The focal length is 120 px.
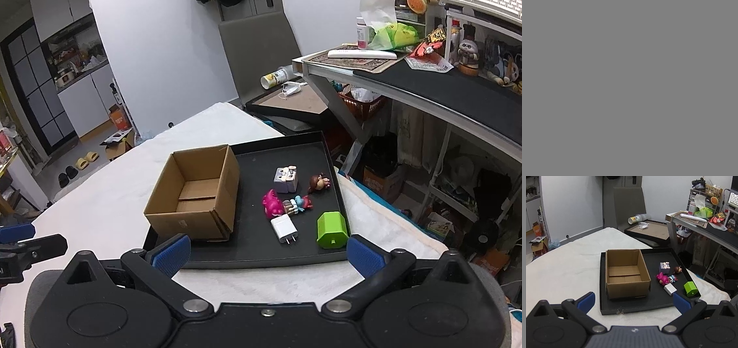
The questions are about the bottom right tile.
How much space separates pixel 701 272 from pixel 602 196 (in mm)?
1687

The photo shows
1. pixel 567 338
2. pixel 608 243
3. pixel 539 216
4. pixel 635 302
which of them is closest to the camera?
pixel 567 338

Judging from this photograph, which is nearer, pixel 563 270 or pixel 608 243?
pixel 563 270

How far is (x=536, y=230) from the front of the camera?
1627 mm

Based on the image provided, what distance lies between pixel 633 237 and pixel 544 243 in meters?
1.241

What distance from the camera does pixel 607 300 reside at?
0.440 meters

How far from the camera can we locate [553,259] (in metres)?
0.618

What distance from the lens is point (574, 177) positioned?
1.196 meters

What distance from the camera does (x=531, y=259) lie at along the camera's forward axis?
4.130ft

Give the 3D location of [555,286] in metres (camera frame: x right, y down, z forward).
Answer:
(-0.348, 0.108, 0.476)

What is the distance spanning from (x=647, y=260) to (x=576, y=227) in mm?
1425

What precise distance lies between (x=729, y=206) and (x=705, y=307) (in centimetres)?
74.5

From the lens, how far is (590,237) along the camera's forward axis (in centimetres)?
82.5

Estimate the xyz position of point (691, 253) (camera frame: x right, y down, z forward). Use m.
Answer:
(0.561, -0.083, 1.052)

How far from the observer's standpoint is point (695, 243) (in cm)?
84.4

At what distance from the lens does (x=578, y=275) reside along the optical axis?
54.0 centimetres

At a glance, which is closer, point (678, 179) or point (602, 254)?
point (602, 254)

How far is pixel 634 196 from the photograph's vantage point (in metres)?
1.084

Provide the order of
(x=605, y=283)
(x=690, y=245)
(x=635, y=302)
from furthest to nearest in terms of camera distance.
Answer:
(x=690, y=245), (x=605, y=283), (x=635, y=302)

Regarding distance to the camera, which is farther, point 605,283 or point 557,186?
point 557,186

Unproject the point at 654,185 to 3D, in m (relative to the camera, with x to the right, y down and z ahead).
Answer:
(0.213, -0.752, 1.028)

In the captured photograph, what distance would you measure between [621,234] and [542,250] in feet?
3.906

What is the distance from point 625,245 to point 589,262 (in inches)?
10.10
